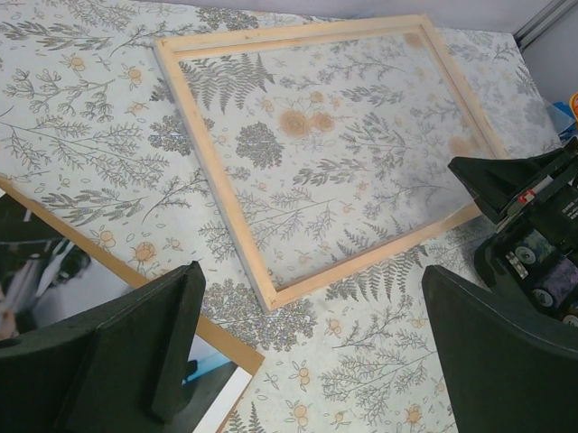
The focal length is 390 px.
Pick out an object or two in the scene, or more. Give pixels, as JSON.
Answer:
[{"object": "clear pane", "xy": [340, 180]}]

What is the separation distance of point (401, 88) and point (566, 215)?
304 millimetres

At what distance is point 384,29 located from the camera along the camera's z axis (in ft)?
1.985

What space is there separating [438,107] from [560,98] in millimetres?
321

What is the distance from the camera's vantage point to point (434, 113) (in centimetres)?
58.1

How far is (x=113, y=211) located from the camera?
397 mm

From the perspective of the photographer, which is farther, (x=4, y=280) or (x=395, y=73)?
(x=395, y=73)

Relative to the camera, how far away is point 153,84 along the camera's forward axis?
457mm

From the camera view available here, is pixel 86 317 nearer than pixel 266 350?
Yes

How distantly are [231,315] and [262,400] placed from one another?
0.087 metres

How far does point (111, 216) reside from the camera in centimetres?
39.5

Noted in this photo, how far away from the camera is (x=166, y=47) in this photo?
1.496 ft

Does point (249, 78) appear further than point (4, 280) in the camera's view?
Yes

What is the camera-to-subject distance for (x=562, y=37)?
68.7cm

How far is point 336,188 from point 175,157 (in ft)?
0.628

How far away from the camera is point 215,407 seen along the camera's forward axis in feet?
1.174

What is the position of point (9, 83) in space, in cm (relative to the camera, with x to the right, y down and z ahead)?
(-28.0, -13.4, 41.1)

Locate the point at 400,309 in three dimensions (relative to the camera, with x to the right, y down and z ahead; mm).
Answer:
(133, 112, 453)
